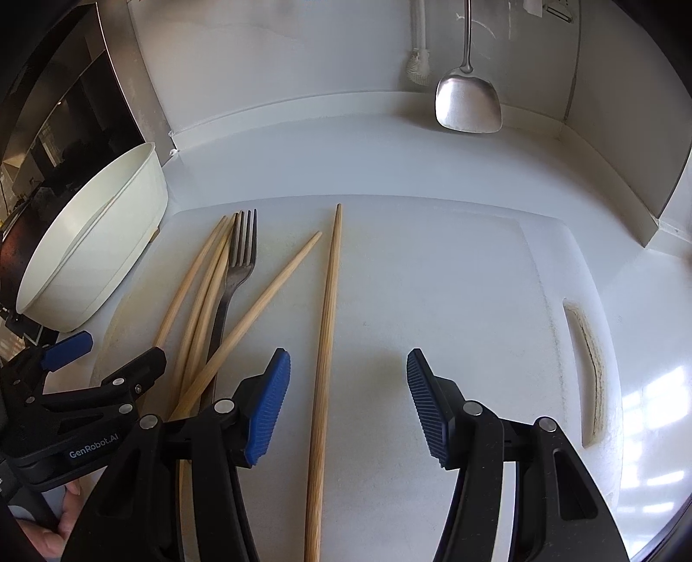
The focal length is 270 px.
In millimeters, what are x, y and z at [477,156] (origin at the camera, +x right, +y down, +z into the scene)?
(150, -160, 251)

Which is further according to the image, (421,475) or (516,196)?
(516,196)

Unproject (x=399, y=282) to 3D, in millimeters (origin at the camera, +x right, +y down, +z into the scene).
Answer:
(30, -7, 155)

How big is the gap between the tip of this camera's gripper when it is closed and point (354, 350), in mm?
10

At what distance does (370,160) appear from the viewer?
0.26 meters

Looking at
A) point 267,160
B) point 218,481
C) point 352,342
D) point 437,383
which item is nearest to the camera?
point 218,481

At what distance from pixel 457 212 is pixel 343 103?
0.30 meters

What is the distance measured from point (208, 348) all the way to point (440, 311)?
135 millimetres

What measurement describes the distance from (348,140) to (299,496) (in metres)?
0.35

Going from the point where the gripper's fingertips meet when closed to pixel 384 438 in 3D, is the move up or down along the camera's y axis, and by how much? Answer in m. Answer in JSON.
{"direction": "down", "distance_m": 0.030}

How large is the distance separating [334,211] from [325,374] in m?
0.12

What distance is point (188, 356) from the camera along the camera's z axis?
136 mm

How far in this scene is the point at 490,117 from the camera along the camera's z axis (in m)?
0.26

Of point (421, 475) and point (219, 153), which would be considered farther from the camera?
point (219, 153)

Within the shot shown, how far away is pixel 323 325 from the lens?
14.1cm

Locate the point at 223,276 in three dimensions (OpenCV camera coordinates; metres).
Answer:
(-0.085, -0.013, 0.168)

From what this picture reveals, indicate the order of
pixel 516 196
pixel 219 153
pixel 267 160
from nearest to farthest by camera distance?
pixel 516 196
pixel 267 160
pixel 219 153

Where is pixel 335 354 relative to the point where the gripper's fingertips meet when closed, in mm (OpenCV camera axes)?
(-7, -6, 5)

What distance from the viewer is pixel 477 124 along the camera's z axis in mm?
271

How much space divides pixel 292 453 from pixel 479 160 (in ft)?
1.04

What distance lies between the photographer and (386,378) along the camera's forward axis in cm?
12.5

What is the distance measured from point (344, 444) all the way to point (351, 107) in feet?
1.42

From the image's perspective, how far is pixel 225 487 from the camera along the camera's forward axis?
44 mm

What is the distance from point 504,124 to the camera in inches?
12.45

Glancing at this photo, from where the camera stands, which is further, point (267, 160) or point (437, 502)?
point (267, 160)

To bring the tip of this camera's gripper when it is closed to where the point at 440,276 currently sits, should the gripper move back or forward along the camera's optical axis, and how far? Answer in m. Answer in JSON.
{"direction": "forward", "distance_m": 0.026}

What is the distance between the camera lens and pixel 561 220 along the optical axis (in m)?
0.18
